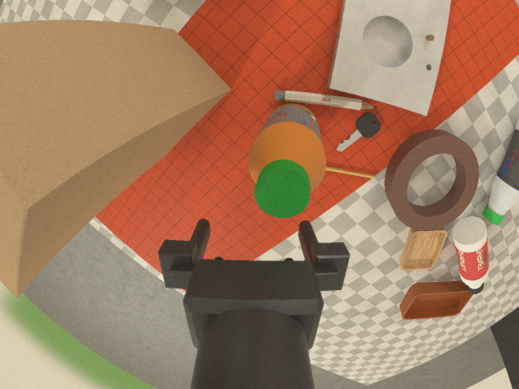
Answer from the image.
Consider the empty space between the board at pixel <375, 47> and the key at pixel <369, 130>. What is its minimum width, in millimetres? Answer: 15
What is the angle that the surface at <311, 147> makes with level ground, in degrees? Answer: 63
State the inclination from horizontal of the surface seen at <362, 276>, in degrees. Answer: 0
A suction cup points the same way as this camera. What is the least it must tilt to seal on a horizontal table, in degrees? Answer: 31
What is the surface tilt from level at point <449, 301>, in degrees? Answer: 0
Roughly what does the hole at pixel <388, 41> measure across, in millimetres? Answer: 49
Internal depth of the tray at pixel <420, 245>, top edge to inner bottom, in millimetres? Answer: 8
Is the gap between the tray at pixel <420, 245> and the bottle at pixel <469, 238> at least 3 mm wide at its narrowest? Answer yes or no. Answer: Yes
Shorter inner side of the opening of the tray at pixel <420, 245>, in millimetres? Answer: 48
